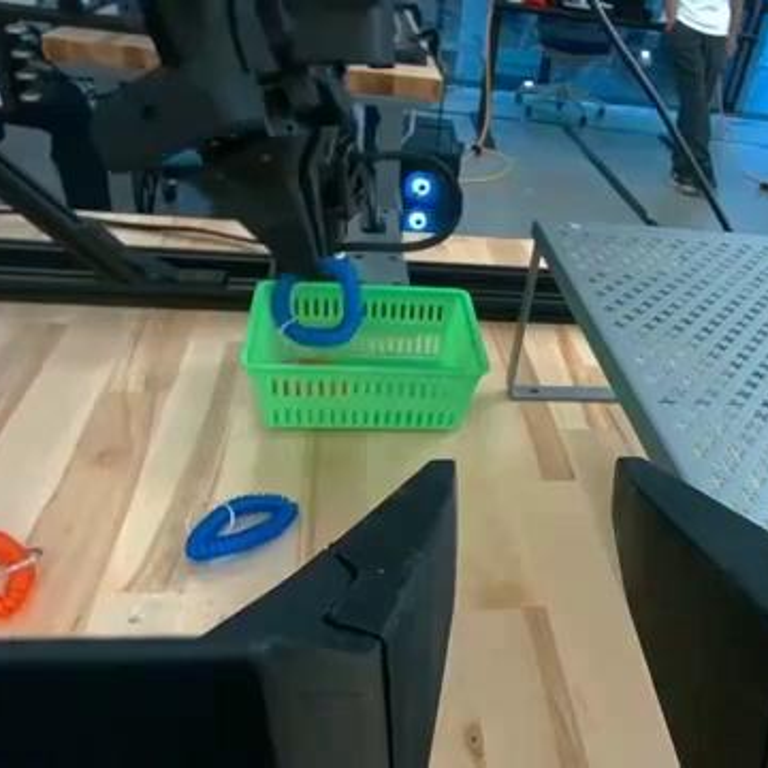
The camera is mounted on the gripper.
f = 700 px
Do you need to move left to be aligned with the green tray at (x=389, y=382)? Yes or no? yes
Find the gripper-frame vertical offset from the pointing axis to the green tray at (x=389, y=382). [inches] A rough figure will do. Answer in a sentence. In the gripper frame, the vertical correction needed to align with the green tray at (x=389, y=382) is 4 in down.
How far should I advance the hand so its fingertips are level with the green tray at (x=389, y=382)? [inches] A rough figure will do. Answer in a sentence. Projected onto the approach axis, the distance from the fingertips to the green tray at (x=389, y=382) comes to 12 in.
